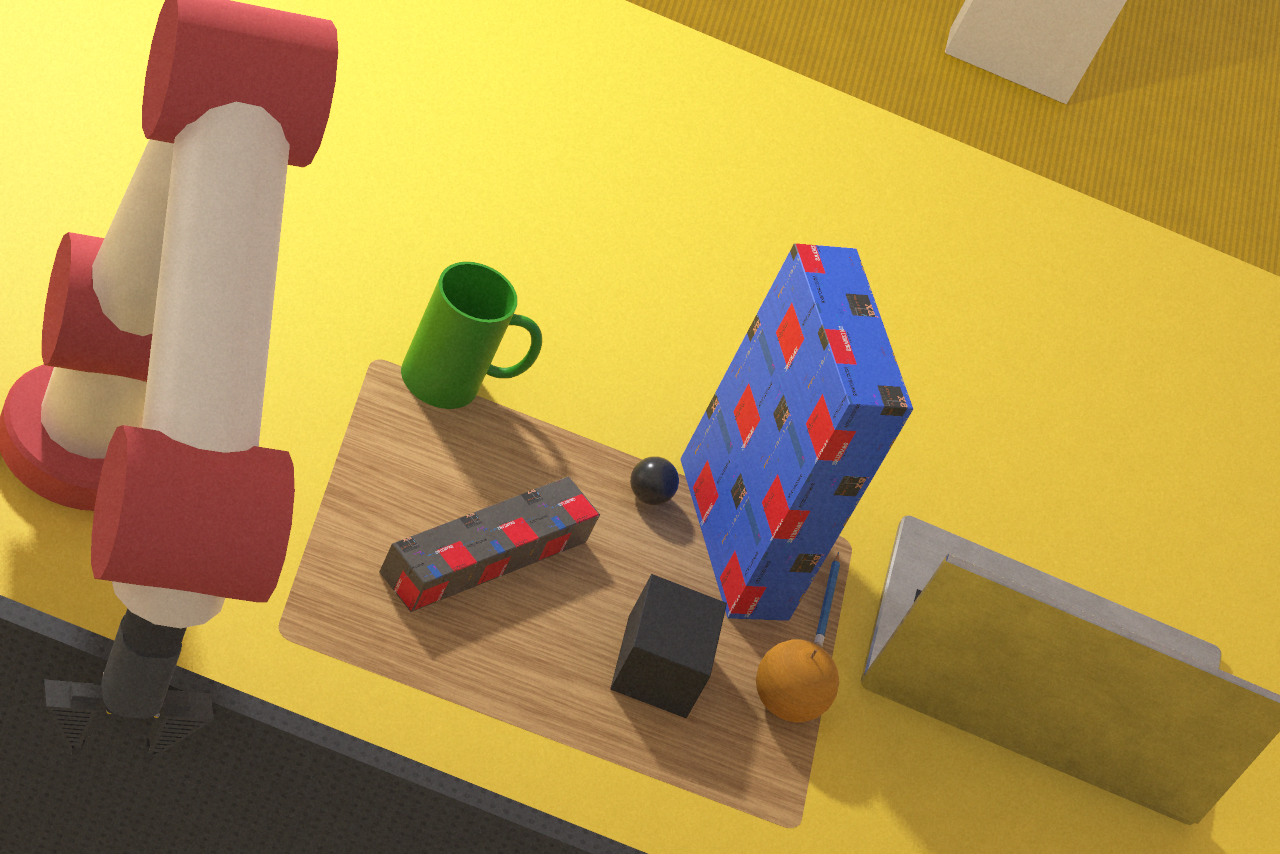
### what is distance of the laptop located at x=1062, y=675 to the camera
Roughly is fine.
3.0 m

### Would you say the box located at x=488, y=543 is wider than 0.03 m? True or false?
true

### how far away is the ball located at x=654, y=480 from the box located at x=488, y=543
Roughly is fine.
0.2 m

